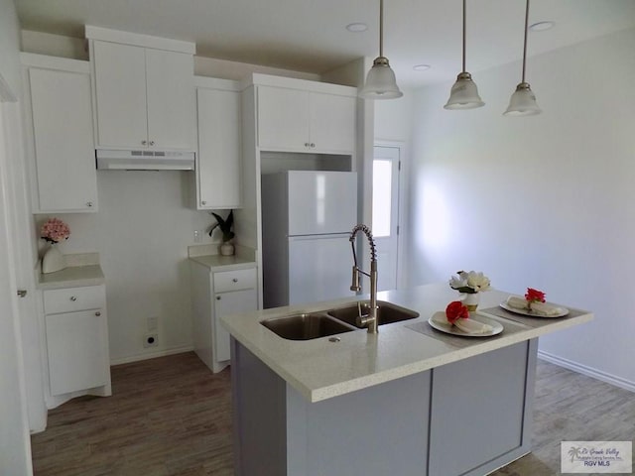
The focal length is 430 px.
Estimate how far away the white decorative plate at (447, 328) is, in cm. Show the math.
Edge pixels: (427, 321), (503, 328)
True span ≈ 34.9 cm
Span in the image = √((503 - 427)² + (328 - 321)²) = 76 px
Depth = focal length · true span / span in the image = 430 · 34.9 / 76 = 197.5 cm
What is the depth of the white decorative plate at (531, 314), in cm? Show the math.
Edge pixels: (499, 307), (569, 314)
True span ≈ 35.4 cm
Span in the image = √((569 - 499)² + (314 - 307)²) = 70 px
Depth = focal length · true span / span in the image = 430 · 35.4 / 70 = 217.5 cm
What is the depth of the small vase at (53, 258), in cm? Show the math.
Edge pixels: (53, 243), (53, 272)
True span ≈ 21.7 cm
Span in the image = 272 - 243 = 29 px
Depth = focal length · true span / span in the image = 430 · 21.7 / 29 = 321.8 cm
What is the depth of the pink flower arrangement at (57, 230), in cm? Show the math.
Edge pixels: (40, 230), (70, 230)
True span ≈ 22.3 cm
Span in the image = 70 - 40 = 30 px
Depth = focal length · true span / span in the image = 430 · 22.3 / 30 = 319.6 cm
